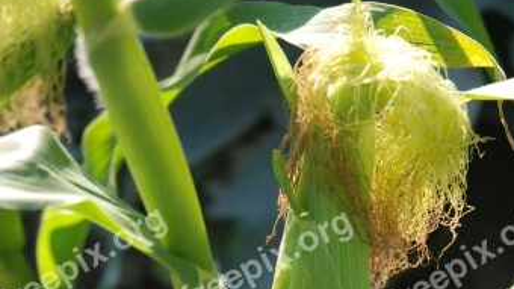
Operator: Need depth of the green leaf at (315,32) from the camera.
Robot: Roughly 761 mm.
